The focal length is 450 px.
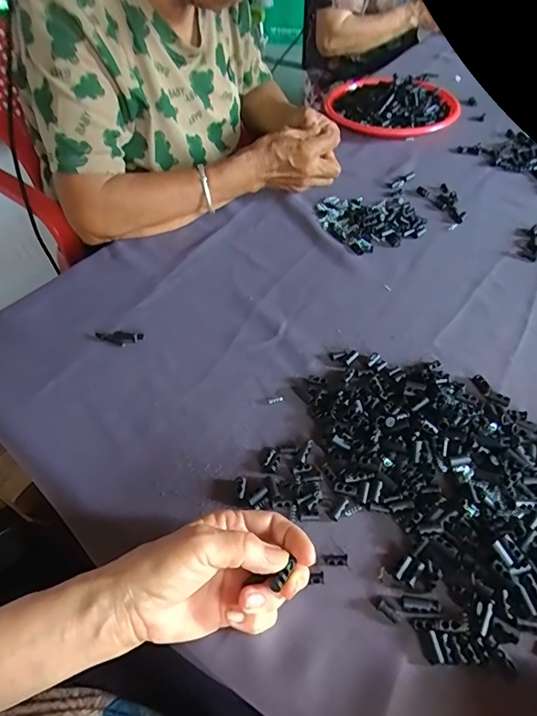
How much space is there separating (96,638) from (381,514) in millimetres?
210

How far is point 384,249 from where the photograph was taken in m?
0.569

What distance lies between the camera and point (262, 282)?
1.730 ft

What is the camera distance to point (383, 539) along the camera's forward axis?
0.335m

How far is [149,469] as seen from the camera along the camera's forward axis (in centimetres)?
37.5

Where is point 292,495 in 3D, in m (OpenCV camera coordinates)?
(0.019, 0.108, 0.354)

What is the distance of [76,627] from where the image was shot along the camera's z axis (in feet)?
0.872

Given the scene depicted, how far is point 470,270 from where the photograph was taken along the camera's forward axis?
537 millimetres

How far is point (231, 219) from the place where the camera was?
624 millimetres

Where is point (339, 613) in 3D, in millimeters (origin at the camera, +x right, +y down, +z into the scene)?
(48, 173, 303)

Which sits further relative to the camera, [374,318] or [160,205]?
[160,205]

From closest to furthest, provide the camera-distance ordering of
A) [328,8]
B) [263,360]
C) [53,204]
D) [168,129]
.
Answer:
[263,360]
[168,129]
[53,204]
[328,8]

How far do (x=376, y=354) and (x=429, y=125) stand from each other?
1.772 feet

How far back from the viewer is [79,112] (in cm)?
53.4

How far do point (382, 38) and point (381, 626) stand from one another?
1281mm

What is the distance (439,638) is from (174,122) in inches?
26.38

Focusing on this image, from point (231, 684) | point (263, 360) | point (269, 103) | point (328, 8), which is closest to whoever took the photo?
point (231, 684)

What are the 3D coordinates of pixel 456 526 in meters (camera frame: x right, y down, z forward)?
(0.140, 0.125, 0.333)

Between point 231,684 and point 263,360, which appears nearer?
point 231,684

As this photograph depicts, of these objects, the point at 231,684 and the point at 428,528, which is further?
the point at 428,528

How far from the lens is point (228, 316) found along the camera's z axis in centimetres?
49.1

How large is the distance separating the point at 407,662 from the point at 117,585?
188 millimetres

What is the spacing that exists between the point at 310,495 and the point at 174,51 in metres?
0.613
